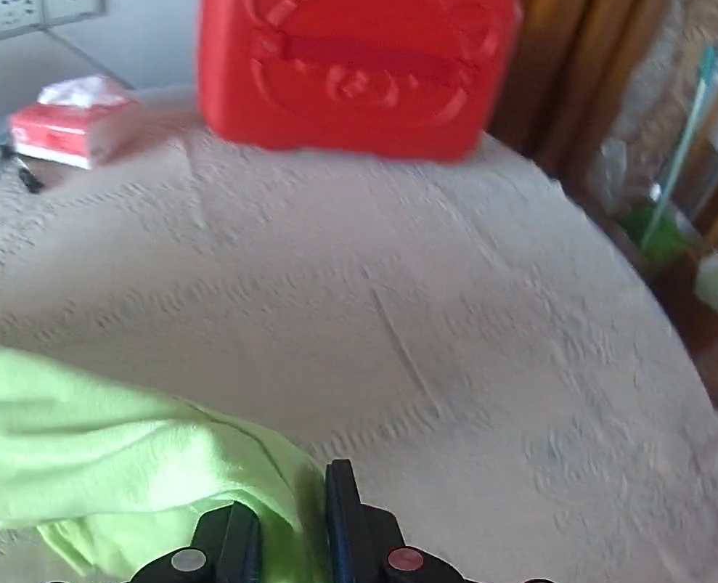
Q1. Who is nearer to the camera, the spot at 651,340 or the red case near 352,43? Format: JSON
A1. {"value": "red case near 352,43"}

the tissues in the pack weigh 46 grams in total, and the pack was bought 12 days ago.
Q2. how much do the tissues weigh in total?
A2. 46 grams

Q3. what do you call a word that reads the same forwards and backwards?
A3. it's called a palindrome.

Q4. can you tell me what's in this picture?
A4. a gripper is holding a light green cloth over a round table with a pale patterned tablecloth, with a red case and a pack of tissues near the far edge.

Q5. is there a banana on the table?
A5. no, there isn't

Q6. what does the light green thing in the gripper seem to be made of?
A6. it looks like soft fabric.

